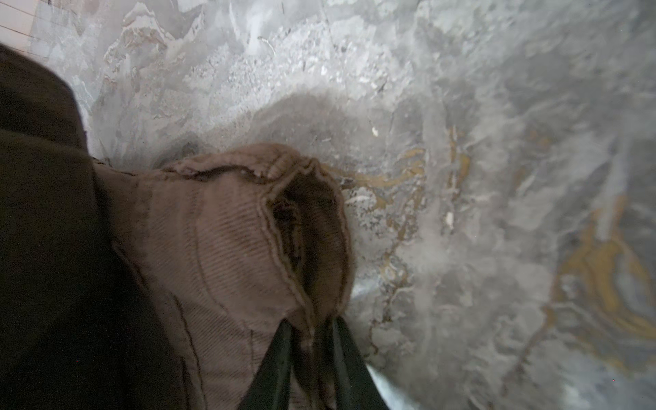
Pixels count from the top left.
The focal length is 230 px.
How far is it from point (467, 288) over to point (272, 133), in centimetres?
9.7 centimetres

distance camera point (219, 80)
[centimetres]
13.1 centimetres

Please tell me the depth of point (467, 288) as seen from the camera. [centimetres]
7.1 centimetres

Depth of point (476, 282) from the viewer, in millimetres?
70 millimetres

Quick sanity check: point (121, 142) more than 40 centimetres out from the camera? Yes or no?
no

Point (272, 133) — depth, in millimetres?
111 millimetres

